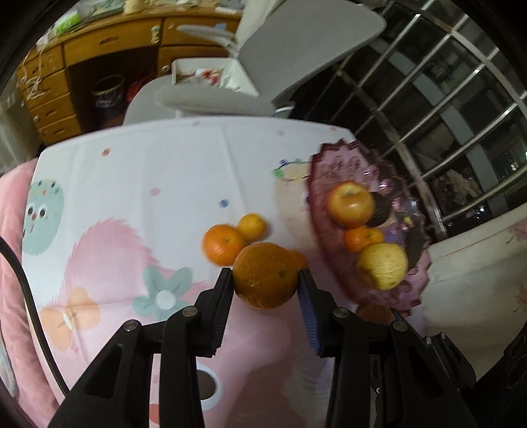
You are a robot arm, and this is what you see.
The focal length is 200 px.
In the depth comparison of the apple and the orange @ 264,269, the closer one is the orange.
In the real scene, the apple @ 350,204 and the yellow round fruit @ 381,265 are separated by 84 millimetres, point to point.
A gripper closing on the orange @ 264,269 needs an opening of about 37 millimetres.
